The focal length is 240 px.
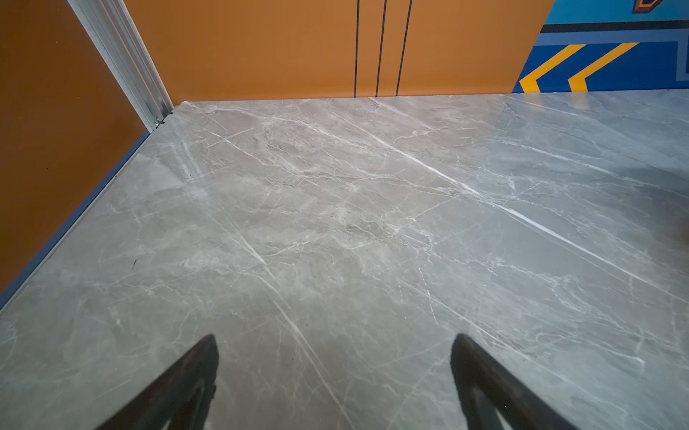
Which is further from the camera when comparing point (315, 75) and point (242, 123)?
point (315, 75)

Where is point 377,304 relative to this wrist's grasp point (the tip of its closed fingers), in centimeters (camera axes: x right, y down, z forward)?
(2.9, 1.3, 8.3)

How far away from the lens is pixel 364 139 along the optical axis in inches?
12.73

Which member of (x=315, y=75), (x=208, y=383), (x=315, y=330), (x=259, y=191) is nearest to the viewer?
(x=208, y=383)

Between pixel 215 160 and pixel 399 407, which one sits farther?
pixel 215 160

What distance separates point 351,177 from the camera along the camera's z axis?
10.67 inches

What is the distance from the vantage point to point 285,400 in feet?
0.462

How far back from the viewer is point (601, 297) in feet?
0.583

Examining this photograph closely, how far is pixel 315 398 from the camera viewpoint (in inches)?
5.56

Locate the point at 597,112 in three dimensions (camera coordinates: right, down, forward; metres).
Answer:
(0.396, -0.143, 0.369)

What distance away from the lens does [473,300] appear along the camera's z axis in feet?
0.582

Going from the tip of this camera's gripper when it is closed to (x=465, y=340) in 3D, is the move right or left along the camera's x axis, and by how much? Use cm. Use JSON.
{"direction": "right", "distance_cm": 4.7}

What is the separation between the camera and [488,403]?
7.9cm

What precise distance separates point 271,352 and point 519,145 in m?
0.354

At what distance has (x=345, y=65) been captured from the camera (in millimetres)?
387

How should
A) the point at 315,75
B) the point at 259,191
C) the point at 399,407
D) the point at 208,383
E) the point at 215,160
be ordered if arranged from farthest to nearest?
the point at 315,75
the point at 215,160
the point at 259,191
the point at 399,407
the point at 208,383

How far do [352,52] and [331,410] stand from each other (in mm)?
415

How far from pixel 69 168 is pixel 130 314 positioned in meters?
0.212

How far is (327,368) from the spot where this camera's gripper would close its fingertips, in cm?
7.1

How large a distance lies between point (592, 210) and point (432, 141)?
0.172 m

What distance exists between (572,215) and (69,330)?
42.3 cm

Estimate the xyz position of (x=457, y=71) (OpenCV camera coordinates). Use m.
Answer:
(0.195, -0.218, 0.400)

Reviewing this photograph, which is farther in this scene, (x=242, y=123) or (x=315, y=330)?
(x=242, y=123)

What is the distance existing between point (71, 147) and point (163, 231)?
0.174 metres

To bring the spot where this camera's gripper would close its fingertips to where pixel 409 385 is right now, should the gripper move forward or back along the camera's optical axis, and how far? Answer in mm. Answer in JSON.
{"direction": "forward", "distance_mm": 51}

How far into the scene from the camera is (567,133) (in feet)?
1.077

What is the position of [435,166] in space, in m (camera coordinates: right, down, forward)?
(0.112, -0.050, 0.282)
